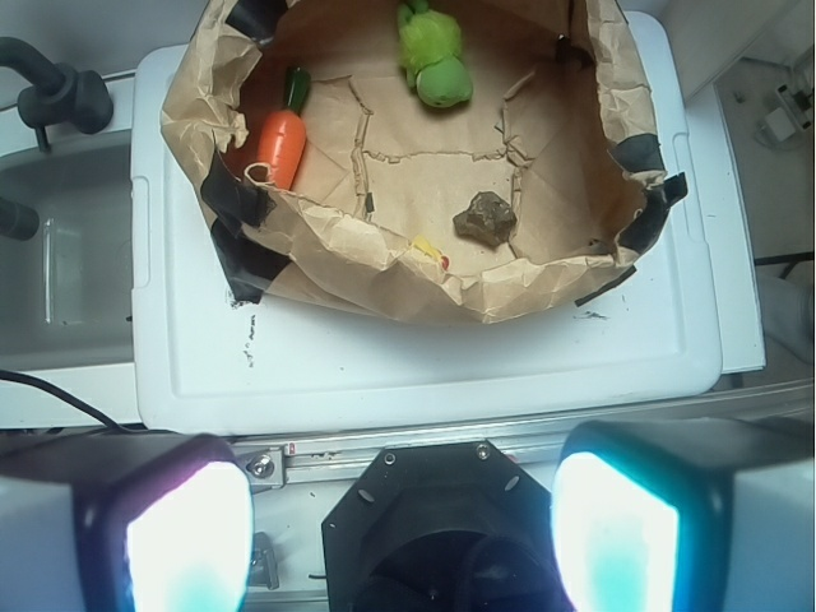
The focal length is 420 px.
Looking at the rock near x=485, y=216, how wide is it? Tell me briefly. The breadth of the rock near x=485, y=216 is about 4 centimeters.
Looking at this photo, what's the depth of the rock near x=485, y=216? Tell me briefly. The range from the camera to the rock near x=485, y=216 is 29 centimeters.
